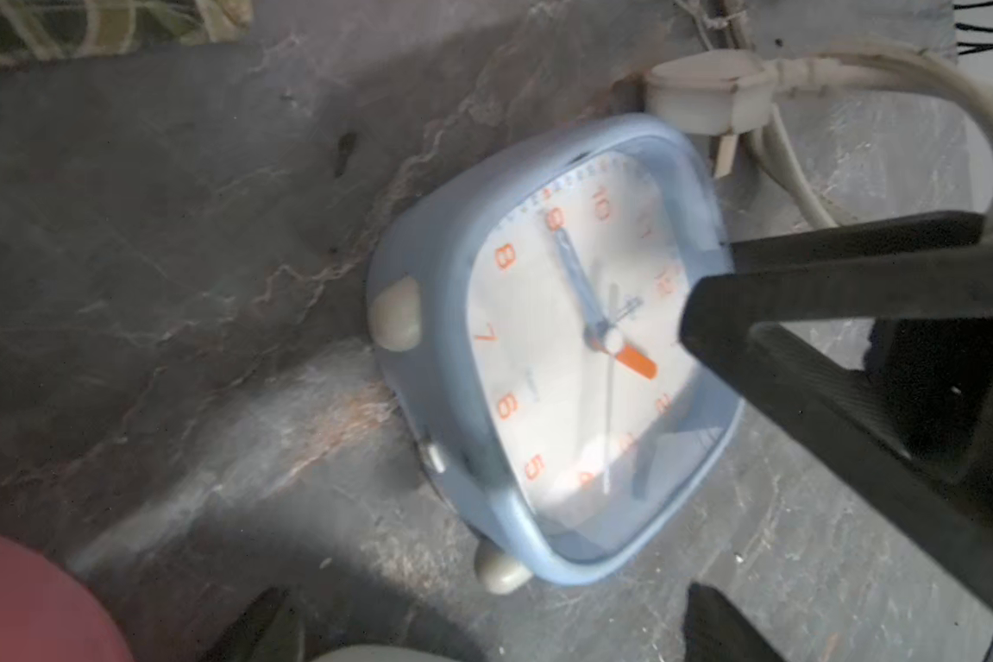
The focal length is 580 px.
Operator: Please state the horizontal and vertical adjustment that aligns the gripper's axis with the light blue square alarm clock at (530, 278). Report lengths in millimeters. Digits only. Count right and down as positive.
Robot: [8, -30]
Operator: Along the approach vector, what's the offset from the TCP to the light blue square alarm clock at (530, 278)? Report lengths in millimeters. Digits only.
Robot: 53
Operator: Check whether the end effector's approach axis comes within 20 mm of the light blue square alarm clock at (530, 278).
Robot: no
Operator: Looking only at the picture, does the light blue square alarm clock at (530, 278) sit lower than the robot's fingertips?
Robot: no
